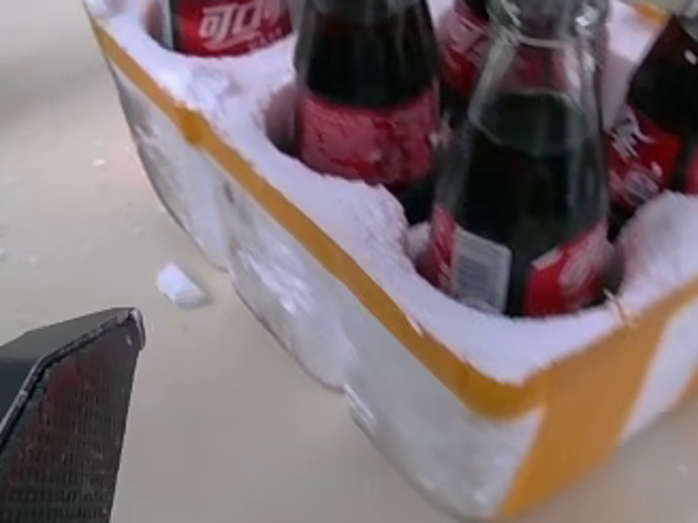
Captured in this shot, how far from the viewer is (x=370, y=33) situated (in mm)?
257

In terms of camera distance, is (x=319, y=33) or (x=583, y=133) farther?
(x=319, y=33)

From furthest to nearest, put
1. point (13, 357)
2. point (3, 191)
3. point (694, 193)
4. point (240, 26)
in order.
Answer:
point (3, 191) > point (240, 26) > point (694, 193) > point (13, 357)

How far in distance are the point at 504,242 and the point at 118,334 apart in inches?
5.70

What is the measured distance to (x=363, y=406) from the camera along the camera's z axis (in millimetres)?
287

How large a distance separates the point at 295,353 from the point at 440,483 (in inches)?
3.15

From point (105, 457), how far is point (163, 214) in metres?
0.318

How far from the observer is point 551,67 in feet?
0.666

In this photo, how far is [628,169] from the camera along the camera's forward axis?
10.56 inches

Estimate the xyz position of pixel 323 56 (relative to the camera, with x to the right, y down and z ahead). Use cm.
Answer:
(-0.8, -6.3, 26.2)

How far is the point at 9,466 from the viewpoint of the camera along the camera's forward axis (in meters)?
0.065

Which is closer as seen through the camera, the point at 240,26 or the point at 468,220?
the point at 468,220

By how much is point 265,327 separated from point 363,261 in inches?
4.62

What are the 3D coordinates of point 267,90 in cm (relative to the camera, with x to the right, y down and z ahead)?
(-2.9, -6.0, 30.0)

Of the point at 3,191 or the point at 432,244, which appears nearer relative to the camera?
the point at 432,244

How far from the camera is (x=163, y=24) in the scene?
0.328 m

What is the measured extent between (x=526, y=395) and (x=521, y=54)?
0.085 m

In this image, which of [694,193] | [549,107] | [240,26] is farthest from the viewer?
[240,26]

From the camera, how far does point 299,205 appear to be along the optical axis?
0.256 metres

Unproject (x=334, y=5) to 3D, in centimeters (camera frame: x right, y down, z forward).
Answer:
(-0.5, -7.7, 25.6)

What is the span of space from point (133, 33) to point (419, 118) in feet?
0.404

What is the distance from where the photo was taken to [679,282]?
23.4 centimetres

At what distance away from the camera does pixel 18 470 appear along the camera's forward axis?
0.066 m
